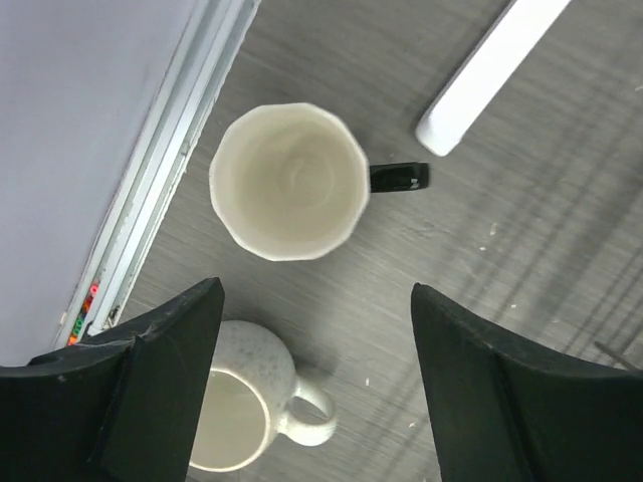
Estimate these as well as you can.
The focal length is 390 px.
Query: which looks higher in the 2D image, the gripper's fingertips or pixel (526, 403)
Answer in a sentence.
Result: In the 2D image, the gripper's fingertips appear higher than pixel (526, 403).
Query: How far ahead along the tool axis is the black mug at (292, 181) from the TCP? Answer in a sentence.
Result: Along the tool axis, the black mug at (292, 181) sits beyond the tool tip by 0.156 m.
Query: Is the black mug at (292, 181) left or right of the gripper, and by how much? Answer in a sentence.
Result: With respect to the gripper tips, the lateral displacement of the black mug at (292, 181) is 0.022 m left.
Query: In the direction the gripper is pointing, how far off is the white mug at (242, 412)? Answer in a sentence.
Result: The forward offset of the white mug at (242, 412) from the gripper's fingertips along the gripper's axis is 0.014 m.
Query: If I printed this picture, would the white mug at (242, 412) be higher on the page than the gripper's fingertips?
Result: No.
